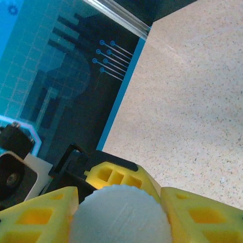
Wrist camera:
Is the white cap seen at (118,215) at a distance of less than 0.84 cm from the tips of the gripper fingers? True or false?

false

